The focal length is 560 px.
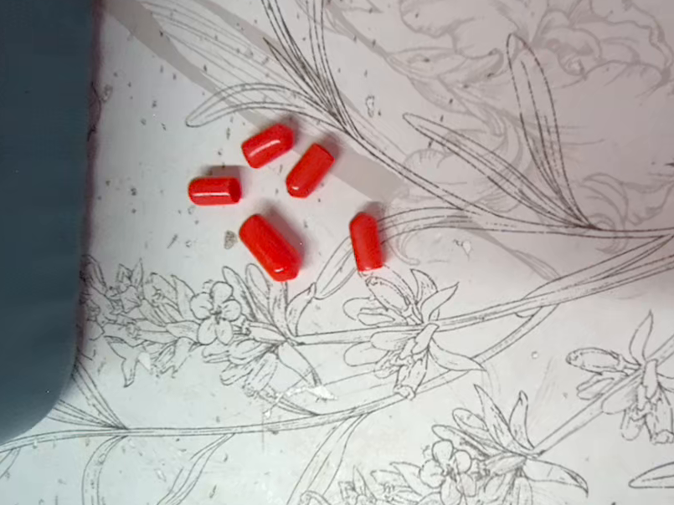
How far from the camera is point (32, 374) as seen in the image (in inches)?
8.60

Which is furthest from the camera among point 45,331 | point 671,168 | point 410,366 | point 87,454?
point 87,454

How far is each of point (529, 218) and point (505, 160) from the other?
19mm

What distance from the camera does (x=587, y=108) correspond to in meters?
0.168

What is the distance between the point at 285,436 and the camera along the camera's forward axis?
8.42 inches

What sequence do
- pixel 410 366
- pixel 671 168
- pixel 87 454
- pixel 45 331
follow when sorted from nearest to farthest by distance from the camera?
pixel 671 168 < pixel 410 366 < pixel 45 331 < pixel 87 454

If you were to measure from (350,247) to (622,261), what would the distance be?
9.1 centimetres

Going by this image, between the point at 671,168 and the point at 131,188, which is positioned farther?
the point at 131,188

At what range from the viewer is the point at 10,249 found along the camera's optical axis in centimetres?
20.1

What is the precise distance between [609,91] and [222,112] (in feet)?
0.441

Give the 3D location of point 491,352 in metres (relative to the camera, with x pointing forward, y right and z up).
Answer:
(0.183, 0.052, -0.031)

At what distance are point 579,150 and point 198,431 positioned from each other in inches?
6.67

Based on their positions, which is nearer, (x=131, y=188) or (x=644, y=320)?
(x=644, y=320)

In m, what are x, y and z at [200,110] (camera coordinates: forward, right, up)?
(0.221, -0.047, 0.048)

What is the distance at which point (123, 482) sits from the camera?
24.3 cm

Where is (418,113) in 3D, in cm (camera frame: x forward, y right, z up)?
(18.9, 2.8, 4.3)

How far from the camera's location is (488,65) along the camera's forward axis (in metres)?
0.179

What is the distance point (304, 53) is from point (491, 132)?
2.77 inches

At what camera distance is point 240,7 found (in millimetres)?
213

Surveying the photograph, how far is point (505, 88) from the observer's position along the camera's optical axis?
6.99 inches

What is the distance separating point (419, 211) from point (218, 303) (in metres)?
0.084

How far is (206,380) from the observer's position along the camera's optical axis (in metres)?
0.226

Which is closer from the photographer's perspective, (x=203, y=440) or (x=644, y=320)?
(x=644, y=320)
